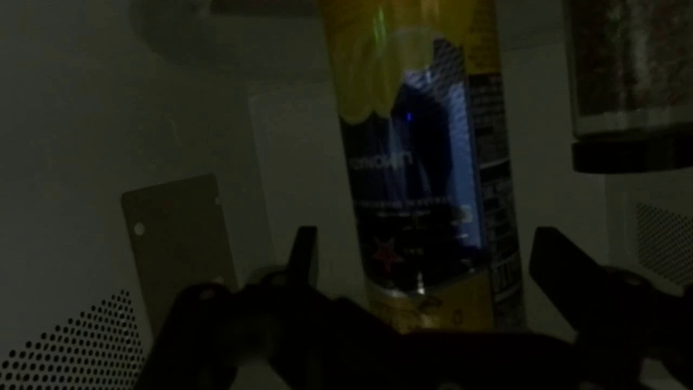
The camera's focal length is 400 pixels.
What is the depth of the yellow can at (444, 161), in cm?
14.0
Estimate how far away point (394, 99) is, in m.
0.129
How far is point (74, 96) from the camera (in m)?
0.201
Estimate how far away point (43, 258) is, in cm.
17.6
